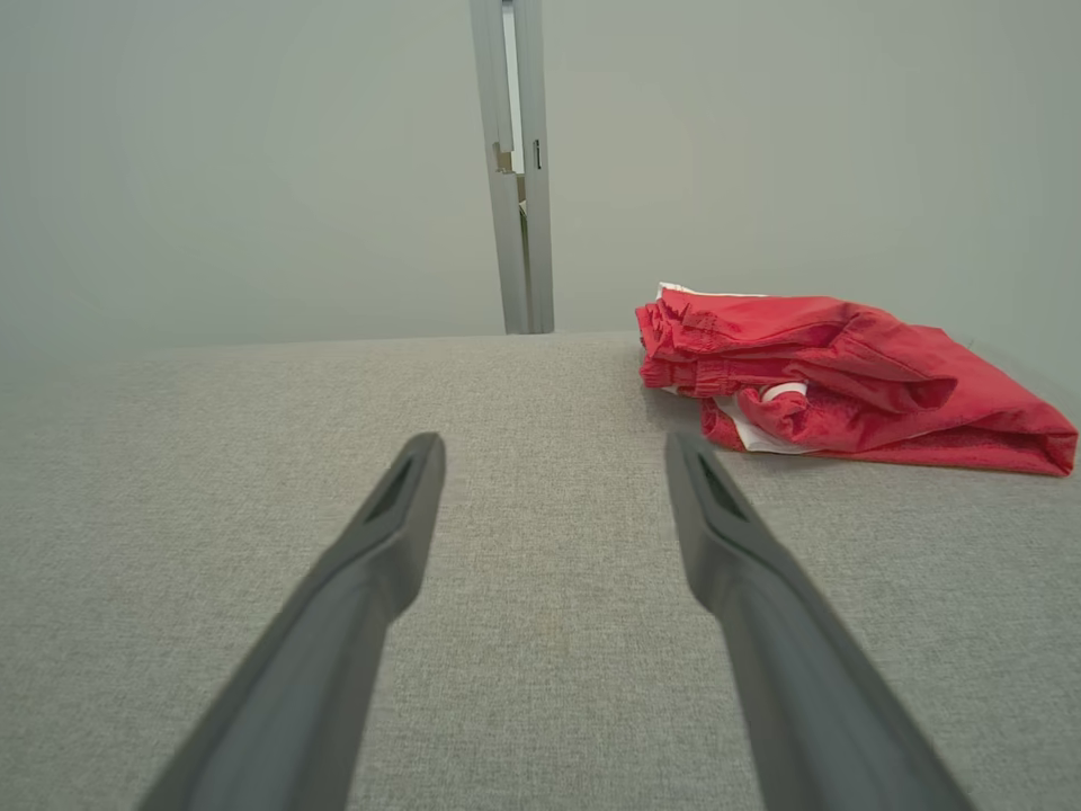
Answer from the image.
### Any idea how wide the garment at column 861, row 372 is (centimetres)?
That'd be about 8.7 cm.

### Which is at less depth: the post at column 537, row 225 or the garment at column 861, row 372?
The garment, by the look of it.

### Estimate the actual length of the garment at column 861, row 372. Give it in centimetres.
That's around 21.8 cm.

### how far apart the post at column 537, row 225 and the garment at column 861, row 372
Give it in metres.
They're about 0.543 m apart.

